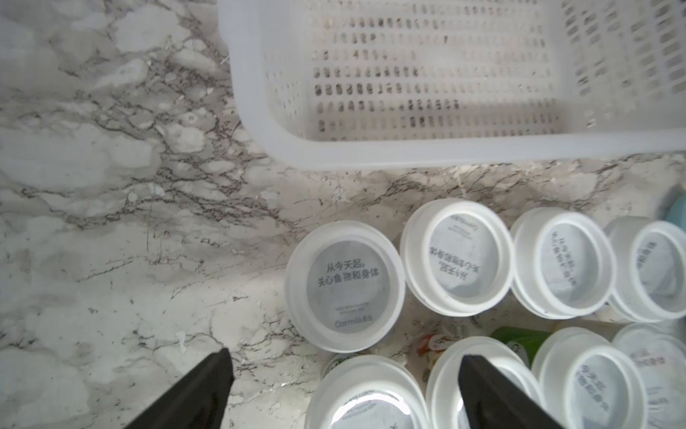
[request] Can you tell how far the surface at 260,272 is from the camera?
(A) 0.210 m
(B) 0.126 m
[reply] A
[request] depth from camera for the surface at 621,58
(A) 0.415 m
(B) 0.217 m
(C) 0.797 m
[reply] B
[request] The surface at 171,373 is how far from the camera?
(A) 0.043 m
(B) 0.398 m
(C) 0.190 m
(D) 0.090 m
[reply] C
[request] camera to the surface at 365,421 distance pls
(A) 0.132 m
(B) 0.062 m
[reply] A
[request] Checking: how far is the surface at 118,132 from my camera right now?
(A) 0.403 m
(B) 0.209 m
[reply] B
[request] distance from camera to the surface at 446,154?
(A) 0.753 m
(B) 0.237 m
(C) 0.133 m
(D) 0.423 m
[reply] C
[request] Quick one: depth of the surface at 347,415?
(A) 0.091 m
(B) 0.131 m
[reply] B
